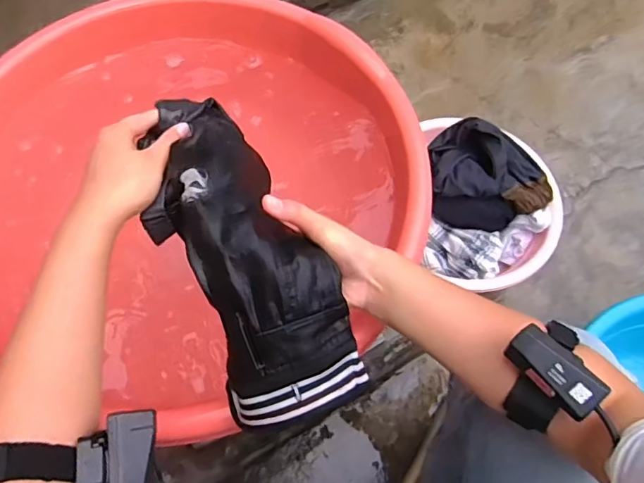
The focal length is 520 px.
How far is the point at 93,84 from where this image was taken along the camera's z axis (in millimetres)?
702

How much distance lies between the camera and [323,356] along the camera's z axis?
415 millimetres

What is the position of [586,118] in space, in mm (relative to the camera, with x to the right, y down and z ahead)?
(597, -277, 1164)

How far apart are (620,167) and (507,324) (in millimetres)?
866

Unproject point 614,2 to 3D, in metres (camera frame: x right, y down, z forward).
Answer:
(0.755, -0.619, 1.334)

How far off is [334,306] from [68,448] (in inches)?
8.29

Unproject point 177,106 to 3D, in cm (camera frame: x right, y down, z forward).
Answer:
(-13.9, -13.0, 49.6)

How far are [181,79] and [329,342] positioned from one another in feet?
1.561

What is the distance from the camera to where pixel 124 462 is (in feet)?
1.071

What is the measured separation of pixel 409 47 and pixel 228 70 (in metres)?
0.629

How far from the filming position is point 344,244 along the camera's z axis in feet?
1.425

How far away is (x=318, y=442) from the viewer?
86.9 cm

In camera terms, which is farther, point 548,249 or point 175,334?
point 548,249

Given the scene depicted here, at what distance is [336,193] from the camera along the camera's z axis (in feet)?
2.130

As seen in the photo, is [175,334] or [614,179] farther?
[614,179]

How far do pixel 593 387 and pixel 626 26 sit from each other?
4.195 feet

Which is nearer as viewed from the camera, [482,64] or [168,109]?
[168,109]

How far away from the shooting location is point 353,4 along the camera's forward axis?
130.4 cm

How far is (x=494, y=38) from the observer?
127.1cm

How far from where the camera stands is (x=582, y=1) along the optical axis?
1.318 meters

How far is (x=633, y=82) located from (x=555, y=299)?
60.8 cm

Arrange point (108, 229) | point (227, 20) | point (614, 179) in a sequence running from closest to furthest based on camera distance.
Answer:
point (108, 229)
point (227, 20)
point (614, 179)

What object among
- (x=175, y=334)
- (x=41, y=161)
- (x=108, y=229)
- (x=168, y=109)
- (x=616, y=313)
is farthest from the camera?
(x=616, y=313)
